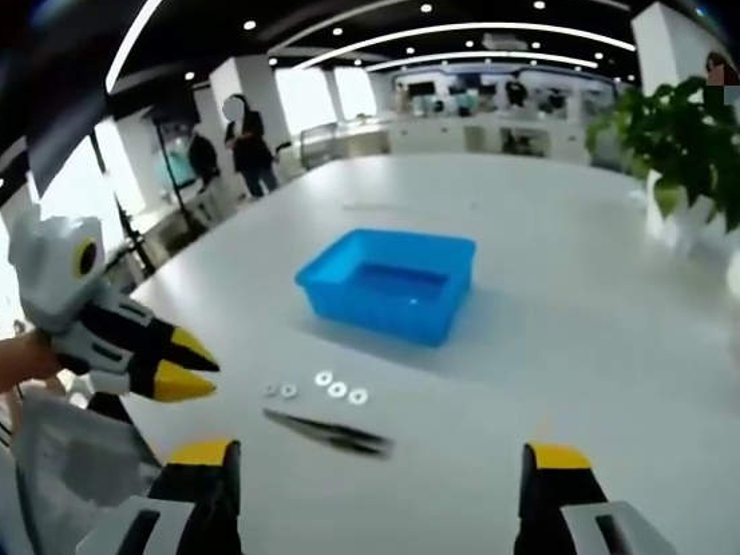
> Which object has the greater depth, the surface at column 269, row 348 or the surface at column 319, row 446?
surface at column 269, row 348
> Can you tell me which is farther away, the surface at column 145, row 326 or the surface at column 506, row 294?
surface at column 506, row 294
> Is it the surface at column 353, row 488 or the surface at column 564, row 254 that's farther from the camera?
surface at column 564, row 254
